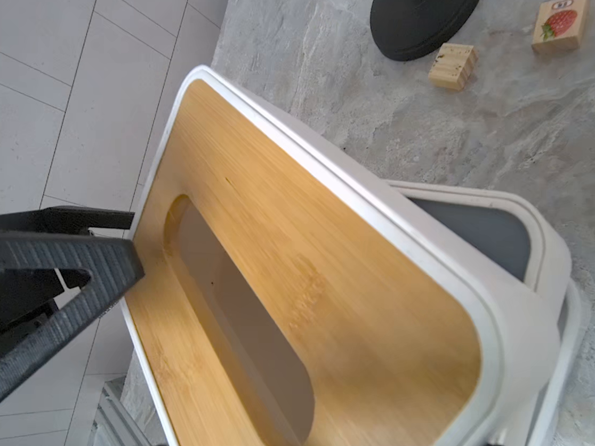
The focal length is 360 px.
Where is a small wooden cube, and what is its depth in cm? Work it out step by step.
Position in the image: (557, 33)
Endpoints: (537, 18), (583, 26)
Size in pixels = √((583 - 537)² + (26 - 18)²) = 47 px
Actual size ≈ 3.2 cm
Distance from the camera = focal length · actual size / size in pixels = 360 · 3.2 / 47 = 24.5 cm
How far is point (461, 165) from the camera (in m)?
0.305
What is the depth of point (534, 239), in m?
0.120
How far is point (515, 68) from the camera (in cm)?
28.9
